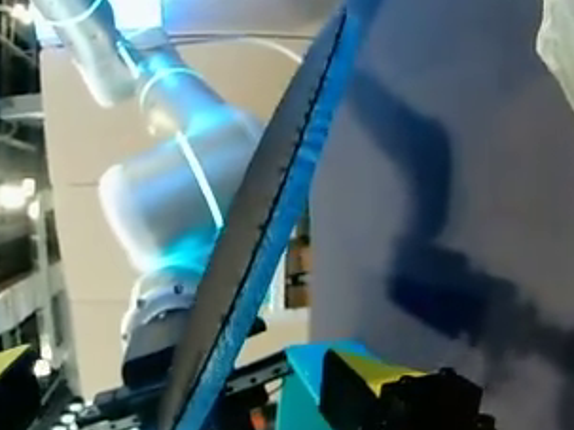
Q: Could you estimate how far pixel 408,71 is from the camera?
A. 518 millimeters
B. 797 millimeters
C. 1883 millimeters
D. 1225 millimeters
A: A
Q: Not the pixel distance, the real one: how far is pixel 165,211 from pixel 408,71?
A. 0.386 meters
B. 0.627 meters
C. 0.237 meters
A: A
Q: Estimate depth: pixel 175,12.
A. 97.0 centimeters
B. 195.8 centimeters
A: B
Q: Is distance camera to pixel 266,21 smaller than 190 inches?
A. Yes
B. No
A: A
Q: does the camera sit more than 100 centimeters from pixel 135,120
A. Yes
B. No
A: A
